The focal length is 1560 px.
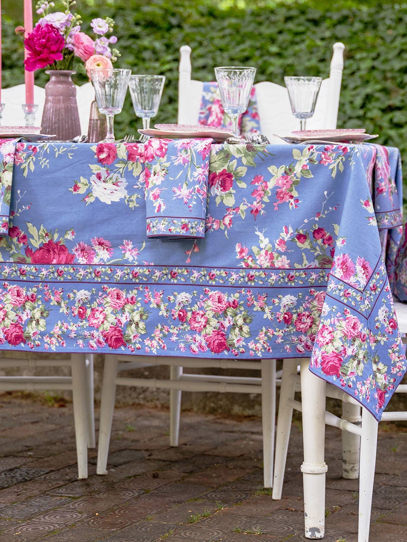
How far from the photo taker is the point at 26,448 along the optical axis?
5.20 metres

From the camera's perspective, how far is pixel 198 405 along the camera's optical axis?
616 cm

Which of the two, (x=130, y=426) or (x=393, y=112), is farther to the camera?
(x=393, y=112)

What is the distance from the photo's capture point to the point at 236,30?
309 inches

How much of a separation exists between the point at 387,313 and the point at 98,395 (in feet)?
10.1

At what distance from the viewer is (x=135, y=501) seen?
423 cm

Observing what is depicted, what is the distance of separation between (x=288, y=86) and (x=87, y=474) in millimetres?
1316

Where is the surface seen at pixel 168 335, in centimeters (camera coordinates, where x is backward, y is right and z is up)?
(-365, -8, -15)

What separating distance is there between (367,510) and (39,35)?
1535mm

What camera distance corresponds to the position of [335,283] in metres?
3.40

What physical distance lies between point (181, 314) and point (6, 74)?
4790 millimetres

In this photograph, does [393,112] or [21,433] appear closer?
[21,433]

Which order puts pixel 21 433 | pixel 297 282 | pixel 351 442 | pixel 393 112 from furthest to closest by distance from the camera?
1. pixel 393 112
2. pixel 21 433
3. pixel 351 442
4. pixel 297 282

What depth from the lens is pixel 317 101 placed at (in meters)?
5.54

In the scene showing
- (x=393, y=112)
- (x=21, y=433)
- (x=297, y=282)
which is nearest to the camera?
(x=297, y=282)

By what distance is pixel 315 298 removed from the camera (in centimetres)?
360

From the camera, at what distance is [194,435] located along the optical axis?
18.4ft

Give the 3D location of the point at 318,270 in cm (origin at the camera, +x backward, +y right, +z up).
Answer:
(-358, 26, 0)

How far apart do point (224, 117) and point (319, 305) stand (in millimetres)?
2415

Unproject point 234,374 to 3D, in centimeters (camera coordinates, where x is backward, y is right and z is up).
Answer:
(-647, 13, -43)

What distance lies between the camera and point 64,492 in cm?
435

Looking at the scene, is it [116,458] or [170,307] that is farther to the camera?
[116,458]

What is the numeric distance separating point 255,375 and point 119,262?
8.49 ft
